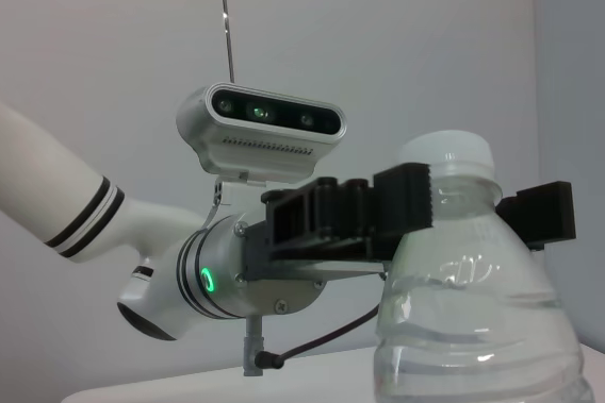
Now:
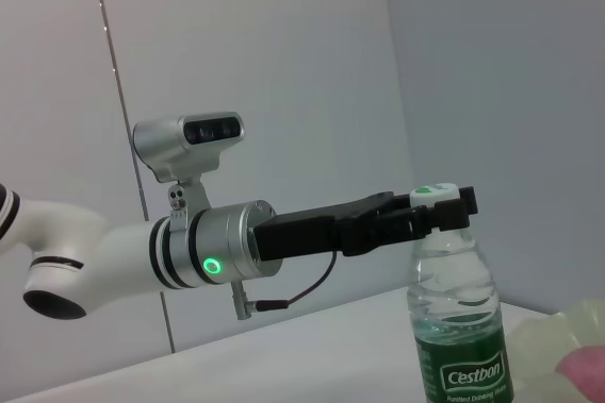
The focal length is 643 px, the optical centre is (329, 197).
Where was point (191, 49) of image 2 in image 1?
[311, 48]
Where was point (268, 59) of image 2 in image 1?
[393, 63]
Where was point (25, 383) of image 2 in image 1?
[109, 375]
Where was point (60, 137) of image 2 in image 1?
[170, 130]
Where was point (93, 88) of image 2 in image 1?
[207, 82]
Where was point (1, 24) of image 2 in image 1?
[124, 10]
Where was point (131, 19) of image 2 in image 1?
[253, 13]
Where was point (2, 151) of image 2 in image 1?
[113, 139]
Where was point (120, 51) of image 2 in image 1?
[239, 46]
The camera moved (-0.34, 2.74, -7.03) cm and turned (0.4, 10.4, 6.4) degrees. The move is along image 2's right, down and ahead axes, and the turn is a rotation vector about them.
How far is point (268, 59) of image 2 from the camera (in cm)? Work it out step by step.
In image 1: (393, 63)
Lens distortion: small
With the camera's turn undone = (393, 63) rotated by (-0.4, -10.4, -6.4) degrees = (261, 68)
Parallax in y = 68 - 59 = 9 px, too small to triangulate
Estimated depth ≈ 86.9 cm
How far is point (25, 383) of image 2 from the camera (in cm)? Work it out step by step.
In image 1: (109, 375)
Lens distortion: small
With the camera's turn undone = (109, 375) rotated by (-0.4, -10.4, -6.4) degrees = (-8, 427)
Parallax in y = 427 - 383 = 44 px
Pixels from centre = 427 - 197 = 230 px
Depth = (focal length × move down - pixels from centre × move ahead) / parallax = (643 × 2.74 - 230 × (-7.03)) / 44 = (1761.82 - (-1616.9)) / 44 = 3378.72 / 44 = 76.8 cm
